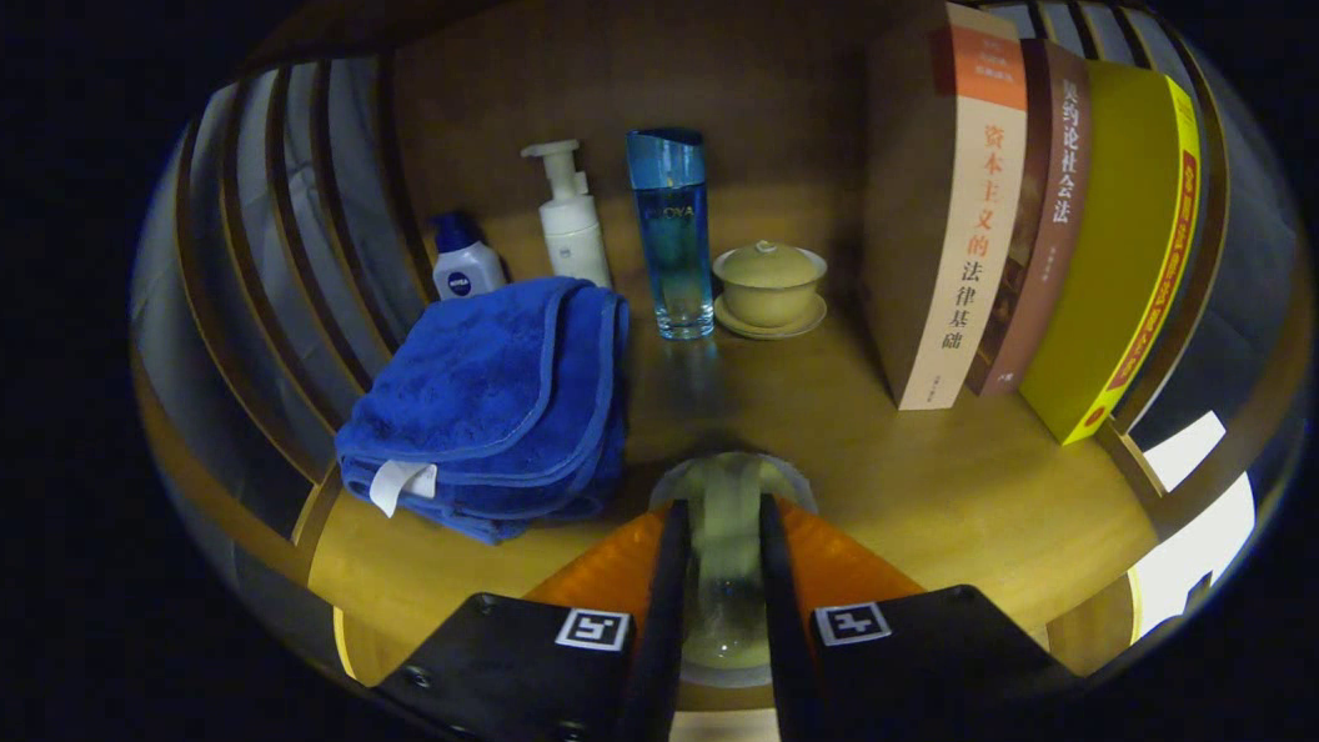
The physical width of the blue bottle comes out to 5 centimetres.
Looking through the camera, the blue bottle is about 24 centimetres away.
